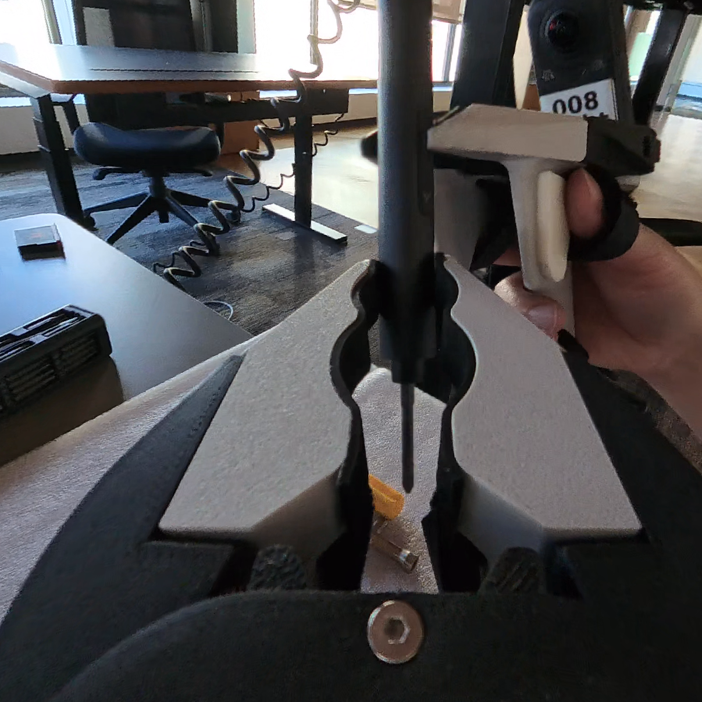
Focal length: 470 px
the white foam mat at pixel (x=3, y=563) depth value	10.9 in
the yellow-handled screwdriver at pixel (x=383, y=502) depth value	11.2 in
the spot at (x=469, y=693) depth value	1.9 in
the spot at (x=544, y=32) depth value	8.4 in
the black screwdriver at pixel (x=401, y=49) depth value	4.4 in
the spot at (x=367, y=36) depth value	174.5 in
